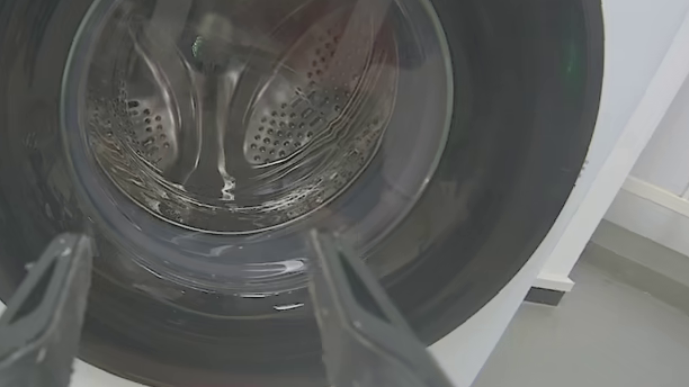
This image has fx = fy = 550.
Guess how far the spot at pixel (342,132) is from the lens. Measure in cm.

Approximately 51 cm.

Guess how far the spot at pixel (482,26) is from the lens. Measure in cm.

Approximately 42 cm.

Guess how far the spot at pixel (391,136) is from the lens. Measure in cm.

Approximately 51 cm.

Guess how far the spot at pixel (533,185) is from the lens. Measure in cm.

Approximately 47 cm.

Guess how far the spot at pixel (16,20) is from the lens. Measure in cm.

Approximately 33 cm.

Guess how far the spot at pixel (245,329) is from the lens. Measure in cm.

Approximately 49 cm.

